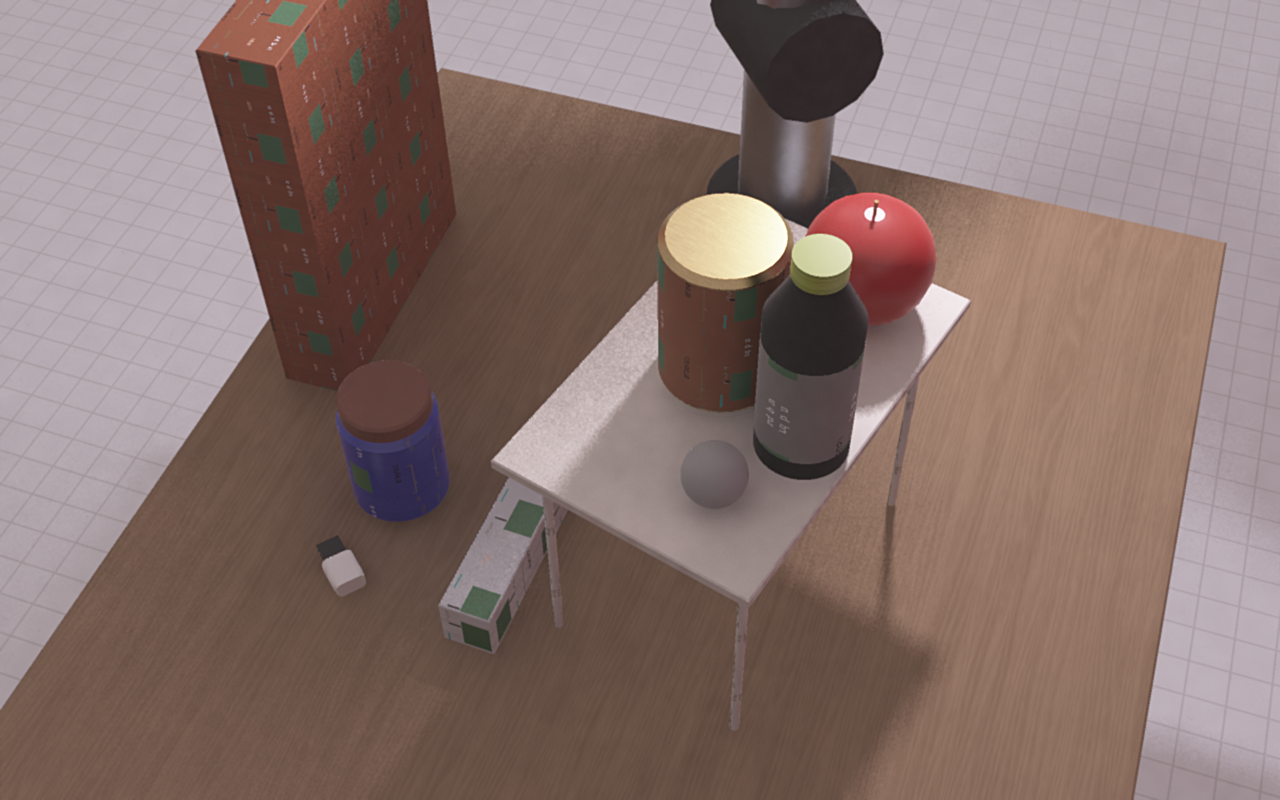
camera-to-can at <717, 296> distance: 84 cm.
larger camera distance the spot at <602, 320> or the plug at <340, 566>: The spot at <602, 320>.
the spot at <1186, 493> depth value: 208 cm.
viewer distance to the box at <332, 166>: 106 cm.
